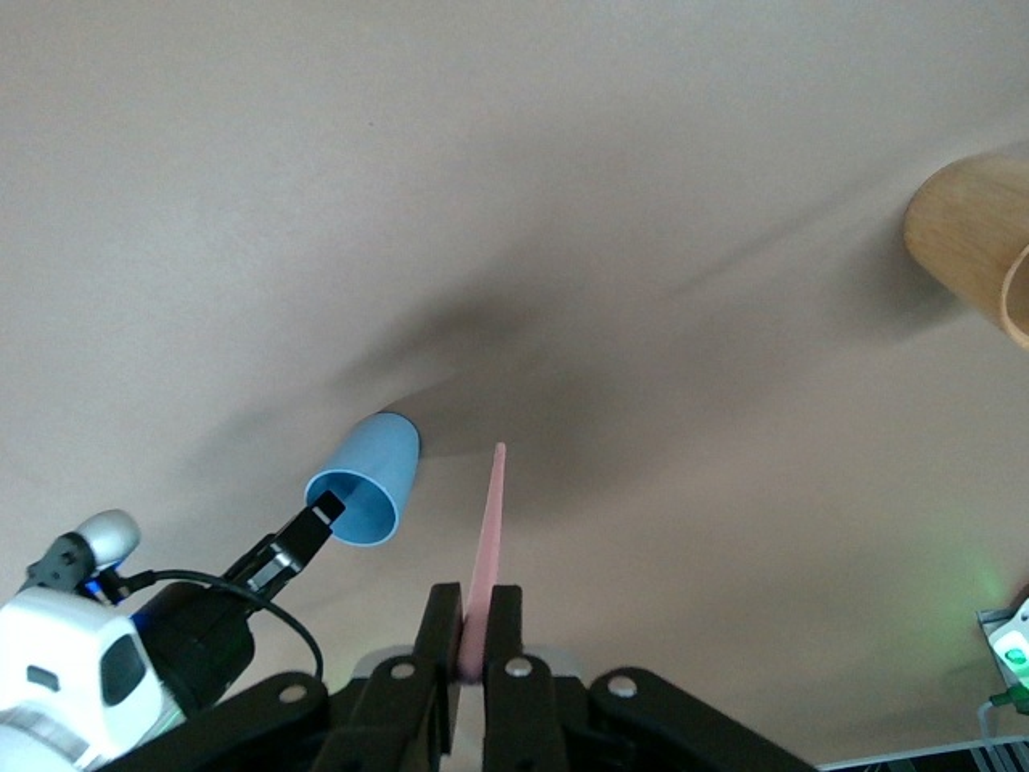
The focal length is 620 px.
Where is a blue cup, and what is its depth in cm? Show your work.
Location: (370, 473)
Endpoints: (336, 448), (404, 505)
Span in pixels = sqrt((404 - 336)^2 + (505 - 448)^2) = 89 px
True span: about 6.8 cm
Distance = focal length * true span / span in pixels = 620 * 6.8 / 89 = 47.4 cm
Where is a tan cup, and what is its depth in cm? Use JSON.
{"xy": [967, 221], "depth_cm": 36.0}
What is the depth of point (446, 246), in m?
0.472
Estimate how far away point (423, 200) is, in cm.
45.6
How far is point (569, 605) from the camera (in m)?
0.661
